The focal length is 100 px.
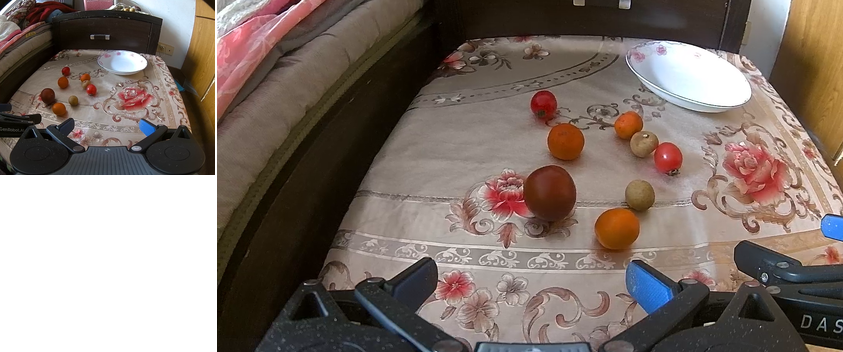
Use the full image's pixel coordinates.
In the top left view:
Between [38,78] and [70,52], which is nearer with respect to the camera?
[38,78]

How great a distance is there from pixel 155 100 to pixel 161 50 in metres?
0.72

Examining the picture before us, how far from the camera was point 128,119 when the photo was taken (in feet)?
0.71

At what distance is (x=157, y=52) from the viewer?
0.76 meters

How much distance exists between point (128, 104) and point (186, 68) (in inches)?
33.43

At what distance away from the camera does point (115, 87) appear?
0.29 m

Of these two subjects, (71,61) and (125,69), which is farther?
(71,61)

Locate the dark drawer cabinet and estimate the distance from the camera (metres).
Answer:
(106, 33), 0.405 metres

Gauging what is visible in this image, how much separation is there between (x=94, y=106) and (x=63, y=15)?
0.49 meters

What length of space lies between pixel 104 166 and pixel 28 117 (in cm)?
12.6

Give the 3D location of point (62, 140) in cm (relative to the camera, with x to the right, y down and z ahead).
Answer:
(-3.4, 3.3, 6.3)

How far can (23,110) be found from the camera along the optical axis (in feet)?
0.71

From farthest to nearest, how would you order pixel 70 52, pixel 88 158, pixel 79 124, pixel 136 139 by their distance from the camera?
pixel 70 52
pixel 79 124
pixel 136 139
pixel 88 158

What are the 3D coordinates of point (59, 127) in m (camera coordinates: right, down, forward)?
(-0.050, 0.034, 0.090)

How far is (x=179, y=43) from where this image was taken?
0.64 meters

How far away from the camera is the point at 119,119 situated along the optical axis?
0.22m

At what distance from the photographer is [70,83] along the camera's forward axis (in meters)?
0.31

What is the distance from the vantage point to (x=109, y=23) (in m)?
0.37
